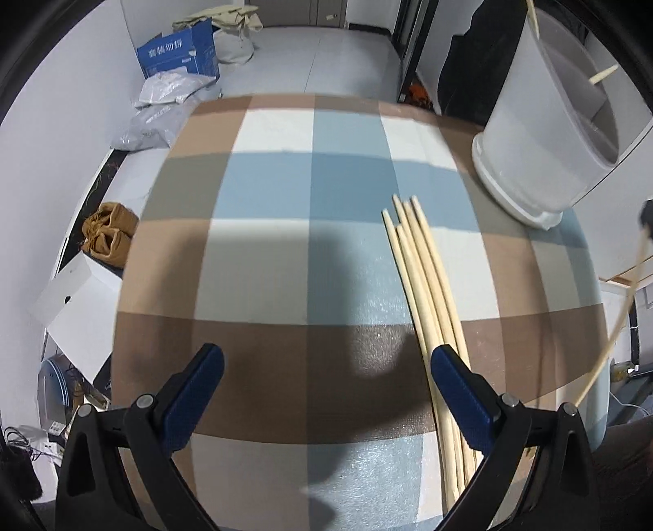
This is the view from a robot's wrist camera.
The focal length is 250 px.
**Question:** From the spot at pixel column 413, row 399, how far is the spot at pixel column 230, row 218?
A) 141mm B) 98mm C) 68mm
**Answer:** A

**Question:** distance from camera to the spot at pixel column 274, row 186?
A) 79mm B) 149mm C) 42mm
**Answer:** B

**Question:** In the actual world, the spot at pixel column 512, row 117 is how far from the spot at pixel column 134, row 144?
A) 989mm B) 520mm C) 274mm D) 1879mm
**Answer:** A

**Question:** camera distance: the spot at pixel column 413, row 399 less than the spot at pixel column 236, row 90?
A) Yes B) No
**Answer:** A

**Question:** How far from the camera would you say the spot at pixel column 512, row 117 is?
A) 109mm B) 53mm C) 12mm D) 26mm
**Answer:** A

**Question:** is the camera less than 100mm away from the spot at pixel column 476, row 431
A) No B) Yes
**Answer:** B

